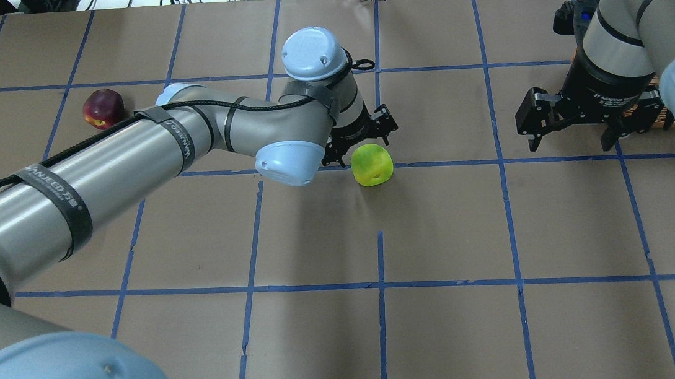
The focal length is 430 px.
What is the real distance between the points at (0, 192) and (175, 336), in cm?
52.6
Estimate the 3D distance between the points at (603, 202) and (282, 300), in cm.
63.1
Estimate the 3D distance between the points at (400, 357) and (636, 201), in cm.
53.5
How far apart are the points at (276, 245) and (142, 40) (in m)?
0.640
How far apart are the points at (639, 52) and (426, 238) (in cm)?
51.0
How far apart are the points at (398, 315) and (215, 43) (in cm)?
76.1
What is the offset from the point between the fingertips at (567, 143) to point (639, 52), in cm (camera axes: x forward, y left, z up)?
-19.7, 2.8, 6.5
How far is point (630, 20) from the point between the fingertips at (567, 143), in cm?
23.9
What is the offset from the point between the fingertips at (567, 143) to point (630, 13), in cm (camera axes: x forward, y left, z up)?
-22.2, 5.1, 9.0
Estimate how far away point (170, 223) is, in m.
0.860
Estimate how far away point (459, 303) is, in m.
0.767
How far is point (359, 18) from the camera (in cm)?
104.6
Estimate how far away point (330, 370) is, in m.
0.733
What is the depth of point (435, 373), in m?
0.719
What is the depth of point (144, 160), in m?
0.422
